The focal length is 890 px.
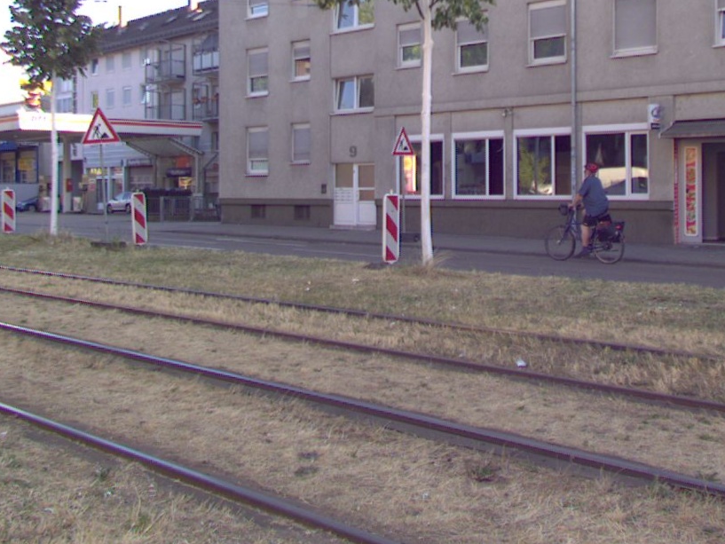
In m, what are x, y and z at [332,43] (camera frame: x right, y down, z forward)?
(-0.96, -7.18, 28.14)

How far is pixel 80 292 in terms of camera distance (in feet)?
40.8

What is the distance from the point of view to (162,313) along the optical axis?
10447 millimetres

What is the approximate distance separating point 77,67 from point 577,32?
1227 centimetres

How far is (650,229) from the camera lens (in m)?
21.1

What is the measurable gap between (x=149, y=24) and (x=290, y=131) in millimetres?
45863

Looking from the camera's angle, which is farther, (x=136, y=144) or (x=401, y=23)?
(x=136, y=144)

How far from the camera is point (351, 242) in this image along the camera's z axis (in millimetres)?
24445

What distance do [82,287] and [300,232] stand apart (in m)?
15.1

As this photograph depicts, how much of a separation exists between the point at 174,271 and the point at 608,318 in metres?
8.56

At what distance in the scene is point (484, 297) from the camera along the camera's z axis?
34.6ft

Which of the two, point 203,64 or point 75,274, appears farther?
point 203,64

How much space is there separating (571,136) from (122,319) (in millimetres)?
15317

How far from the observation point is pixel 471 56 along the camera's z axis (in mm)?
26915

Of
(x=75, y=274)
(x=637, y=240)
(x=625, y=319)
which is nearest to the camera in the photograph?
(x=625, y=319)

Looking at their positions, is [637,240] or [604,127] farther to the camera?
[604,127]

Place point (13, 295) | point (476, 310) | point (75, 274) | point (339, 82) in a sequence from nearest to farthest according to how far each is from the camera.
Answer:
1. point (476, 310)
2. point (13, 295)
3. point (75, 274)
4. point (339, 82)

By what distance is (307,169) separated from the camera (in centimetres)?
2917

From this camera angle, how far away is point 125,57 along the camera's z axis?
6526 cm

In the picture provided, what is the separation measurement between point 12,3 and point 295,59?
1128 cm

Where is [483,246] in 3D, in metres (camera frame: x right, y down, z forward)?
(3.04, -0.63, 22.12)

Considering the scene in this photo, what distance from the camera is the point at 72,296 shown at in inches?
470

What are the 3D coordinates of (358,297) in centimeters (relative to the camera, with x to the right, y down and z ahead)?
(-3, 30, 1114)
